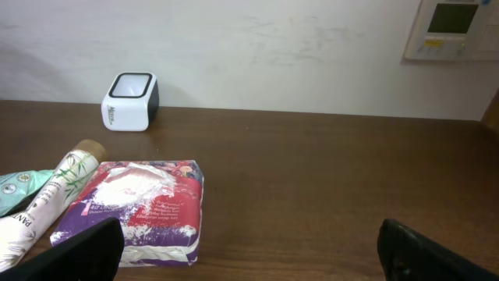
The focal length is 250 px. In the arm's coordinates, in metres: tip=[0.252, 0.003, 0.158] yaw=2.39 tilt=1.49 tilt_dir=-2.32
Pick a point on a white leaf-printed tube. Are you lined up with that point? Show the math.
White leaf-printed tube: pixel (23, 226)
Where the gripper would land if it went straight down: below the picture
Error right in the picture ≈ -0.227 m
Error up in the picture ≈ 0.114 m
Picture right, in the arm's axes = (cos(yaw), sin(yaw)) = (cos(2.39), sin(2.39)) = (-0.731, 0.683)
Picture up, in the arm's axes = (-sin(yaw), cos(yaw)) = (-0.683, -0.731)
Move = error right × picture right + error up × picture up = -0.227 × (-0.731, 0.683) + 0.114 × (-0.683, -0.731) = (0.088, -0.238) m
New position = tip + move = (0.252, 0.003) + (0.088, -0.238) = (0.340, -0.235) m
Length of the move = √(0.088² + (-0.238)²) = 0.254 m
Lined up (within 0.02 m)? 0.254 ≥ 0.02, so no
